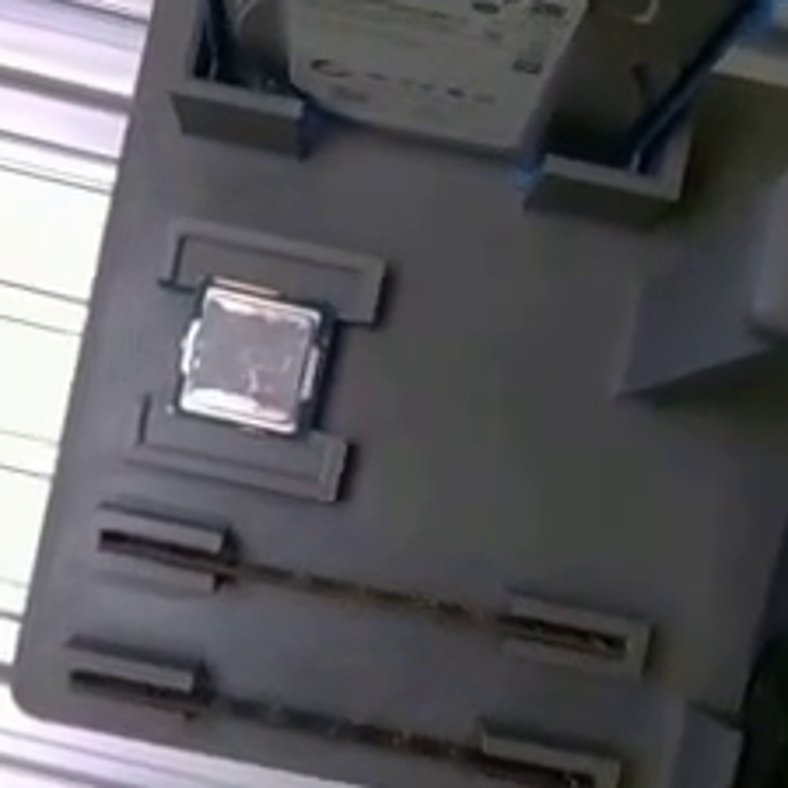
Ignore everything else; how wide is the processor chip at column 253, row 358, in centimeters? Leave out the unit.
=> 3.6
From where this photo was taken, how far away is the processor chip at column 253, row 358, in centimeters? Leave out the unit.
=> 35.5
